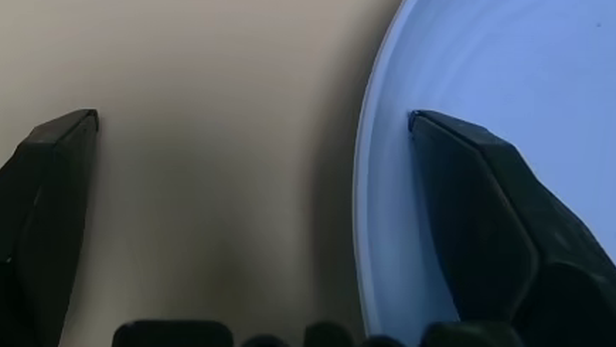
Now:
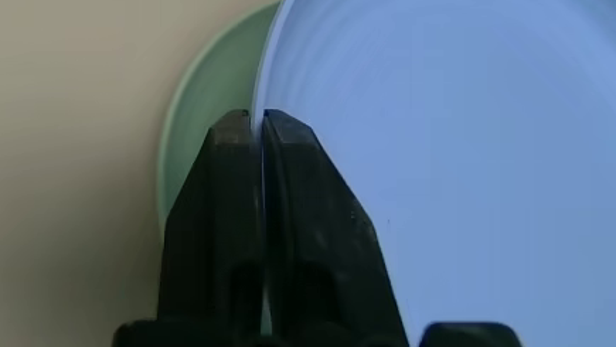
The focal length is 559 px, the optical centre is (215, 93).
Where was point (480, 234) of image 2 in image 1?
out of view
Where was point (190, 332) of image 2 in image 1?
on the gripper
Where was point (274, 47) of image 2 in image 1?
moved
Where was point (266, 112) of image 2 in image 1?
on the gripper
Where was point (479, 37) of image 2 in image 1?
out of view
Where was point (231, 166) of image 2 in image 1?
on the gripper
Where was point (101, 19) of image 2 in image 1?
out of view
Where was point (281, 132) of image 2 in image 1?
on the gripper
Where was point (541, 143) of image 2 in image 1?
out of view
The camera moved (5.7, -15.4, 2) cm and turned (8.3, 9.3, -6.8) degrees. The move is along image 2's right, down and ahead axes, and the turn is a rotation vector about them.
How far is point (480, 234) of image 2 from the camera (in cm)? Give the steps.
Same point in image 1: out of view, so can't triangulate
Depth ~ 16.3 cm
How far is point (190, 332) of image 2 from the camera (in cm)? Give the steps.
Same point in image 1: it moves with the camera, so can't triangulate
Depth ~ 6.5 cm
